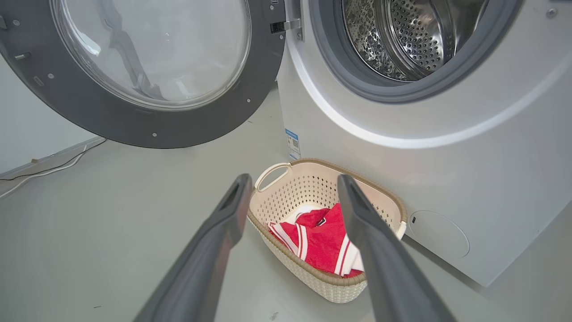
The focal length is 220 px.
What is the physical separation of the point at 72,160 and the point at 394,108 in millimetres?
1275

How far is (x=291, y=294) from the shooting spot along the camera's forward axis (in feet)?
1.413

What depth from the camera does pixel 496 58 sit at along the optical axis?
24.1cm

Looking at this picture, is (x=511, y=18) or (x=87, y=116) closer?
(x=511, y=18)

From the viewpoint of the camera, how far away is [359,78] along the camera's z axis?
1.301ft

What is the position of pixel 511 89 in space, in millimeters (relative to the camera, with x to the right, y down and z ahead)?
(262, -103, 240)

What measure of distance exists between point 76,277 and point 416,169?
0.780 m

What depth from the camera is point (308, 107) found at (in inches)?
20.69

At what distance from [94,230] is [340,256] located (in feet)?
2.264

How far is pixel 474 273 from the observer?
1.249ft

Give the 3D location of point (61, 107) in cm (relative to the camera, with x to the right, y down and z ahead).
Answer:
(-33.8, -10.7, 31.8)

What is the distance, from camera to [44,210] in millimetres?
732

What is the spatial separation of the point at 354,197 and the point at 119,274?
0.616 metres

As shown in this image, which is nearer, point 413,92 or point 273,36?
point 413,92

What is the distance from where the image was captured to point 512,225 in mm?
294

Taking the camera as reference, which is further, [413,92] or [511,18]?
[413,92]

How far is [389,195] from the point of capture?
1.411 feet
